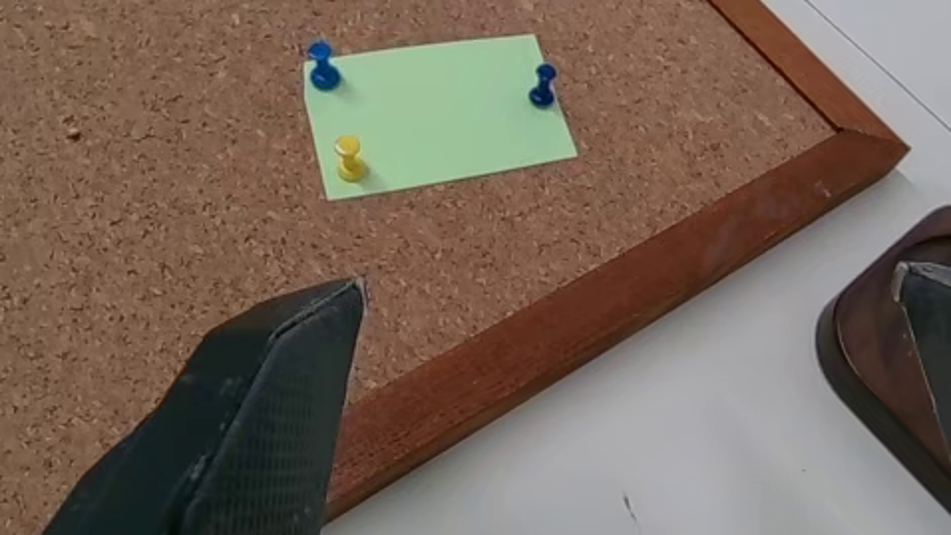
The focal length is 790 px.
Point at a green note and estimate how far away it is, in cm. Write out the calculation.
Position in the image: (438, 114)
Endpoints: (312, 133), (526, 96)
Apparent span = √((526 - 312)² + (133 - 96)²) = 217 px
True span ≈ 6.5 cm
Depth = focal length × true span / apparent span = 790 × 6.5 / 217 = 23.7 cm
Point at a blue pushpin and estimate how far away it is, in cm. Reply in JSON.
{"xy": [323, 74], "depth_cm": 23.0}
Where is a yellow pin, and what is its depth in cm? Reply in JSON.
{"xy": [345, 146], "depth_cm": 20.8}
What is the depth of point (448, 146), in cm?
23.0
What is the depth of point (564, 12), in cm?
26.9
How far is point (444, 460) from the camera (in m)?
0.188
